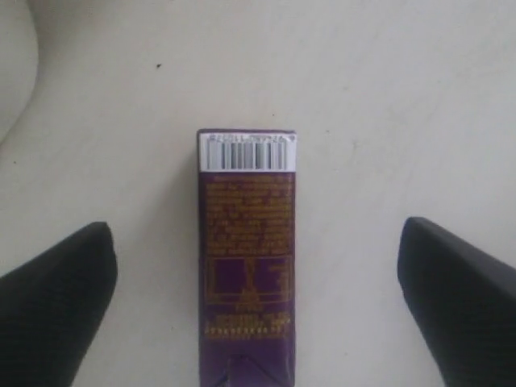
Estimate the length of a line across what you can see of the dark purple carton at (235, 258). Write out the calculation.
True size ≈ 2.9 cm
Edges: (200, 258), (293, 258)
Size in pixels = 293 - 200 = 93 px
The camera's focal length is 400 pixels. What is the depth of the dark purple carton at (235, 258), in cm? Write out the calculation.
Depth = focal length * true size / size in pixels = 400 * 2.9 / 93 = 12.5 cm
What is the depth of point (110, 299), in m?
0.104
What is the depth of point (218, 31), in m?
0.176
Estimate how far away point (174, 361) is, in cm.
17.9
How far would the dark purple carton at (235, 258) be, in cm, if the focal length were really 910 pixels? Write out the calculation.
Depth = focal length * true size / size in pixels = 910 * 2.9 / 93 = 28.4 cm
